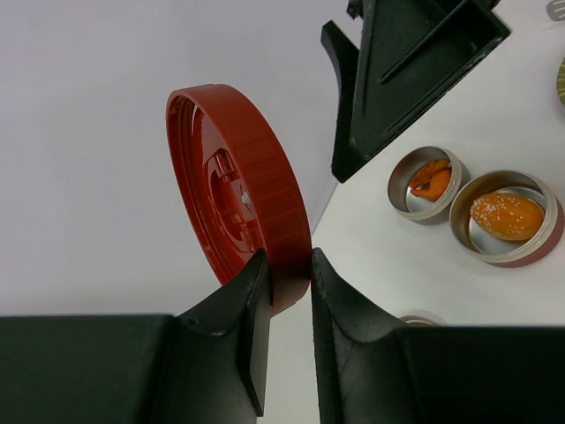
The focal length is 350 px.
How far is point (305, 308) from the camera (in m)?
0.084
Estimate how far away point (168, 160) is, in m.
0.570
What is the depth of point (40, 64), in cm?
45.9
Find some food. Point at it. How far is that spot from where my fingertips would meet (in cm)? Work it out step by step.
Where the fingertips would meet: pixel (289, 257), depth ≈ 14.9 cm
Food: pixel (510, 216), depth ≈ 39.3 cm
Forward = object depth − fingertip depth = 39.3 − 14.9 = 24.4 cm
Right of the fingertips ≈ 25.6 cm
Down from the fingertips ≈ -1.4 cm
Straight-line distance = √(forward² + right² + down²) = √(24.4² + 25.6² + (-1.4)²) = 35.4 cm
